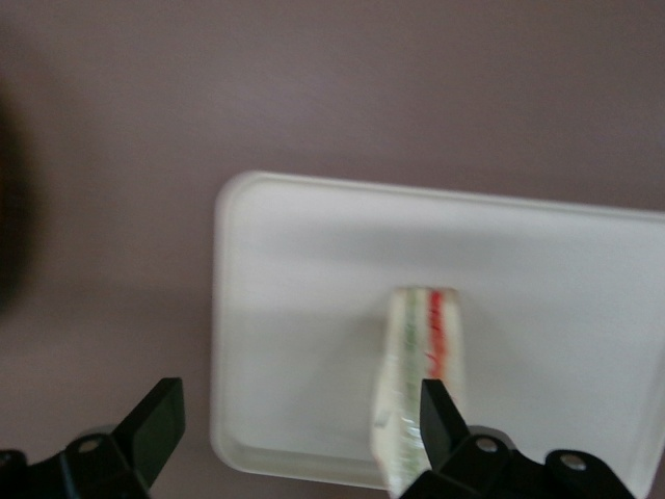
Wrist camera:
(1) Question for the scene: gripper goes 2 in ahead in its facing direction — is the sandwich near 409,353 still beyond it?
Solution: Yes
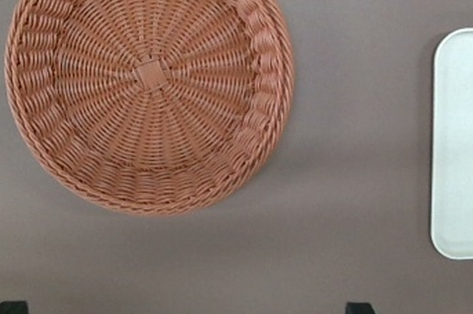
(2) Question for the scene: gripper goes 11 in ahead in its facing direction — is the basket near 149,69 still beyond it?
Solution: Yes
